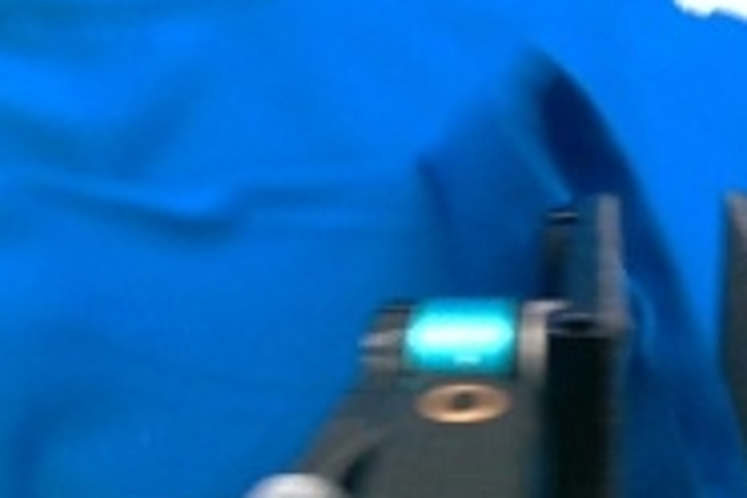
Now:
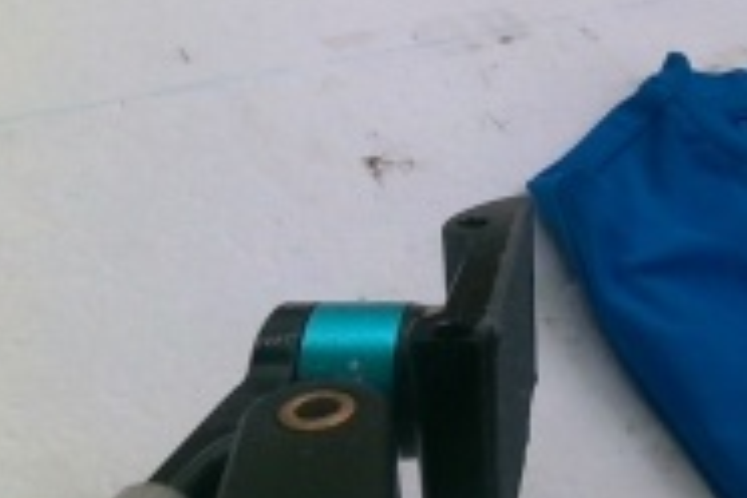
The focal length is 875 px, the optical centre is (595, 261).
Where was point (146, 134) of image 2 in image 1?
out of view
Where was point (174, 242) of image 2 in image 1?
out of view
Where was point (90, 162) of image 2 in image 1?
out of view
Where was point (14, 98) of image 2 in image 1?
out of view
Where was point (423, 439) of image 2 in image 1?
on the gripper
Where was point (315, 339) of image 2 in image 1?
on the gripper
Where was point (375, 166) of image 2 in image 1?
out of view
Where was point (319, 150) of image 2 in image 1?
out of view
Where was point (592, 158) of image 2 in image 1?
out of view
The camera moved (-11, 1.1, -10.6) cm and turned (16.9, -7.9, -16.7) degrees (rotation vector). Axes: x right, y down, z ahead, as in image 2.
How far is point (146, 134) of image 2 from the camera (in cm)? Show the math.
Same point in image 1: out of view, so can't triangulate
Estimated depth ≈ 20.3 cm
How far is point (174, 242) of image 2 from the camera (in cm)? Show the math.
Same point in image 1: out of view, so can't triangulate
Estimated depth ≈ 18.7 cm
